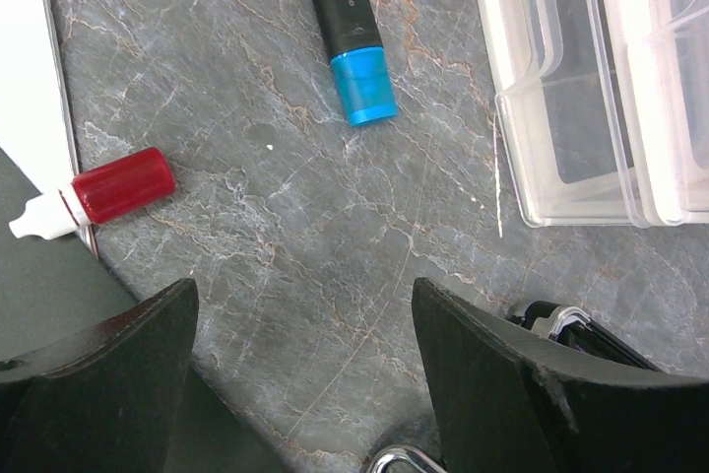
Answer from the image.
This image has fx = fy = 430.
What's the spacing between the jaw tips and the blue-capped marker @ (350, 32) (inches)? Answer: approx. 4.7 inches
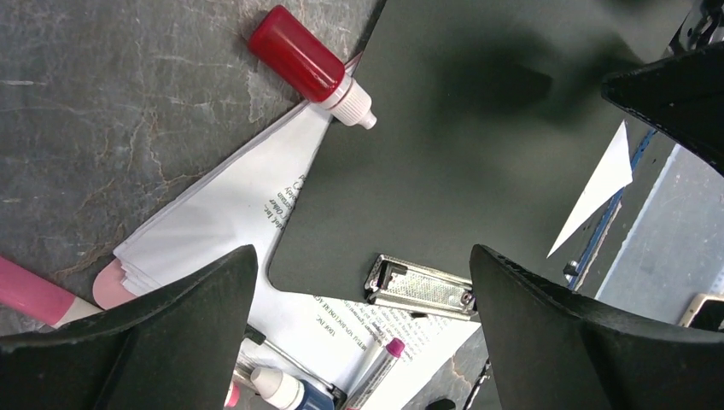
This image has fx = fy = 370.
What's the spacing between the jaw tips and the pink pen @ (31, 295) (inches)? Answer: approx. 4.7 inches
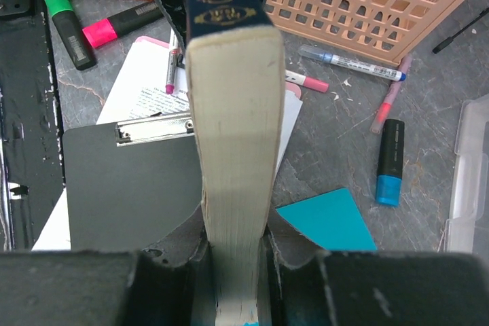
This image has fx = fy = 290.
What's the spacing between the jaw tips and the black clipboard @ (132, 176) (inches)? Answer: approx. 8.5 inches
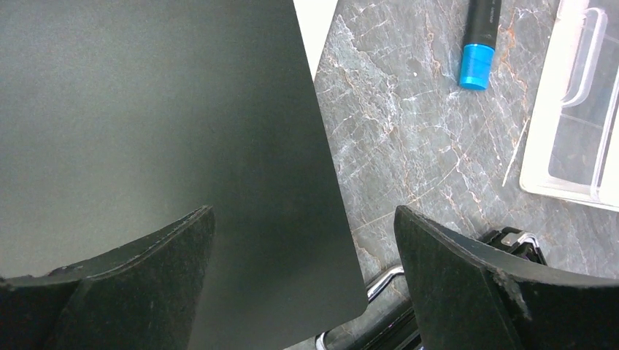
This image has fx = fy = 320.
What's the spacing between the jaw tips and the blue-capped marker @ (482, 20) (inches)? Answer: approx. 8.9 inches
